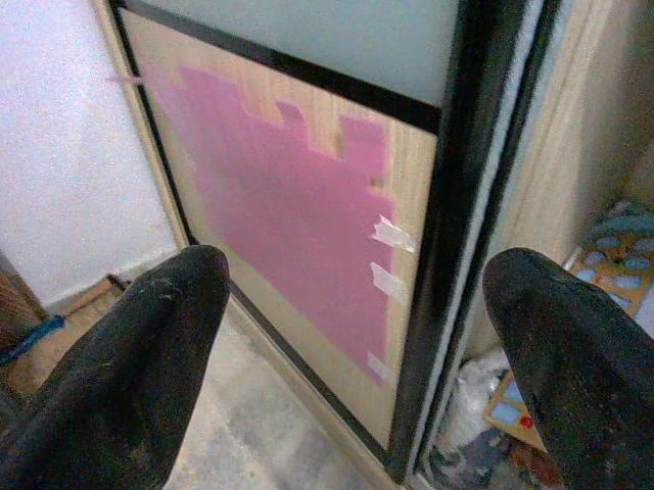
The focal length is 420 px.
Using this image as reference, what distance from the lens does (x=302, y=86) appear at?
40.7 cm

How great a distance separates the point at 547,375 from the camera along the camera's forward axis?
0.245 feet

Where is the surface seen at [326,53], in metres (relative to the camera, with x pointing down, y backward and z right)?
(-0.171, -0.368, -0.003)

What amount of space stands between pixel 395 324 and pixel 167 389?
42.7 centimetres

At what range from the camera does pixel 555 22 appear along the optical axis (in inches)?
9.24

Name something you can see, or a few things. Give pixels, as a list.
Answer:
- pink sheet [281, 204]

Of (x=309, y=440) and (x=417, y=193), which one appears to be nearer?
(x=417, y=193)

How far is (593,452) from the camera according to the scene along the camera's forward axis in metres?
0.063

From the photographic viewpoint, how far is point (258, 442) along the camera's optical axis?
0.839 m

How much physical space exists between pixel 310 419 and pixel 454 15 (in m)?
0.800

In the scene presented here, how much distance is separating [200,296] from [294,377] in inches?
32.96

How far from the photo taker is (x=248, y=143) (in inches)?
21.97

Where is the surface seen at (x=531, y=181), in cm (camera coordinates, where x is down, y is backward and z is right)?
(-6.6, -41.9, 20.5)

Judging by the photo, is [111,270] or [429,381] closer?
[429,381]

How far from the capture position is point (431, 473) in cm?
68.3

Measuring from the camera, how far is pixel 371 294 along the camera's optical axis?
0.488 meters

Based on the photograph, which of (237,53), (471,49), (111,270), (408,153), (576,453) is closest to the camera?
(576,453)

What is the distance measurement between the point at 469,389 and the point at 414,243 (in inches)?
11.00
